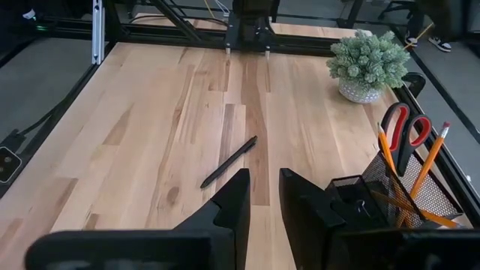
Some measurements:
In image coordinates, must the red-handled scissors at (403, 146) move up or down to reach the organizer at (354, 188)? down
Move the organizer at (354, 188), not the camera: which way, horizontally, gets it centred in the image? left
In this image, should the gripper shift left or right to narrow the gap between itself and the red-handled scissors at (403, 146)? right
